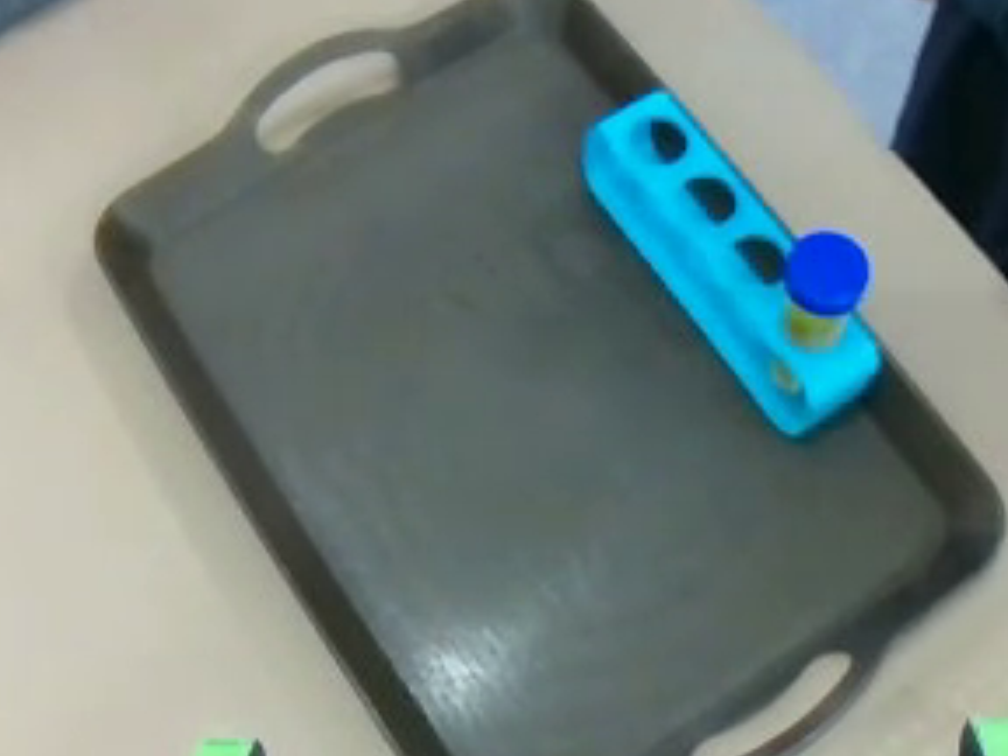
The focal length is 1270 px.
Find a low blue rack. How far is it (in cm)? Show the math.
Pixel: (652, 166)
Opposite edges: (611, 116), (845, 409)
Size in the image = √((845 − 611)² + (409 − 116)²) = 375 px
Physical size ≈ 17.4 cm
Distance = focal length × physical size / size in the image = 1270 × 17.4 / 375 = 58.9 cm
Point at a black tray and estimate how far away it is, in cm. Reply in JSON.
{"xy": [530, 505], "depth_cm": 57.8}
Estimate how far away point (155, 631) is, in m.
0.559
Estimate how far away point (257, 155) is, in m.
0.632
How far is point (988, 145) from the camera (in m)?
0.806
